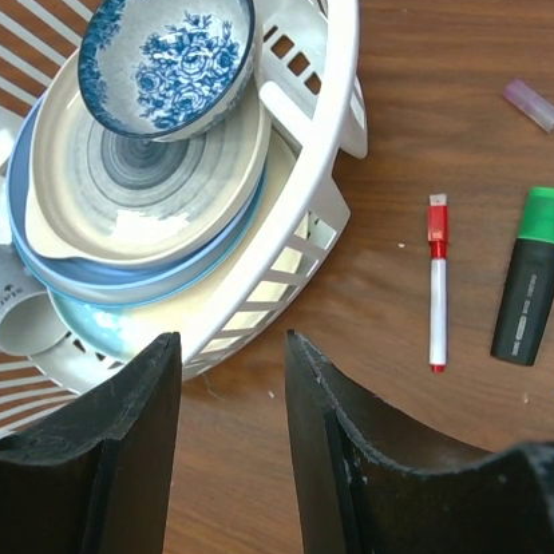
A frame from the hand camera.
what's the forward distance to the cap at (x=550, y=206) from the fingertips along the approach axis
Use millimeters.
146 millimeters.

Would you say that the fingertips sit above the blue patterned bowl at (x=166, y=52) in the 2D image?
No.

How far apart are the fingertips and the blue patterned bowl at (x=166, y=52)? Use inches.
10.8 inches.

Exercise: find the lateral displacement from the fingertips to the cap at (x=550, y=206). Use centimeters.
18.5 centimeters right.

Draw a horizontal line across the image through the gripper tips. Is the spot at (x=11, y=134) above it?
Yes.

